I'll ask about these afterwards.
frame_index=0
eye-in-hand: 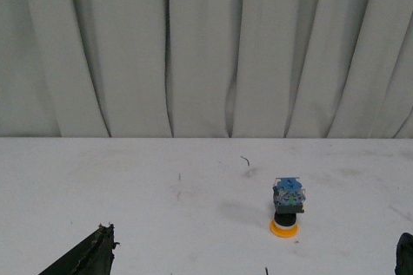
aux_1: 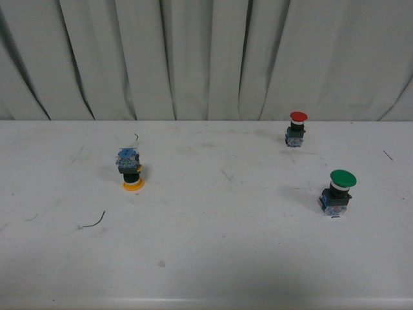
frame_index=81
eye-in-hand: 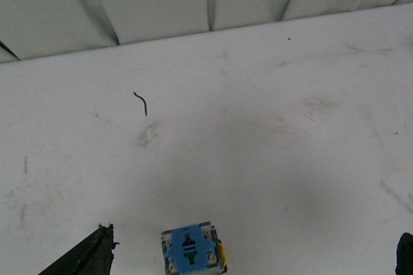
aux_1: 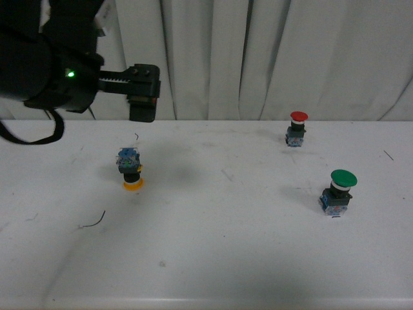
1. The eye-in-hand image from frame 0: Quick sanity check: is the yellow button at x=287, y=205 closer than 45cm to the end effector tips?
yes
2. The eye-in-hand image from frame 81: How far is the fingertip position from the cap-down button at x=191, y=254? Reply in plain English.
I estimate 11.9cm.
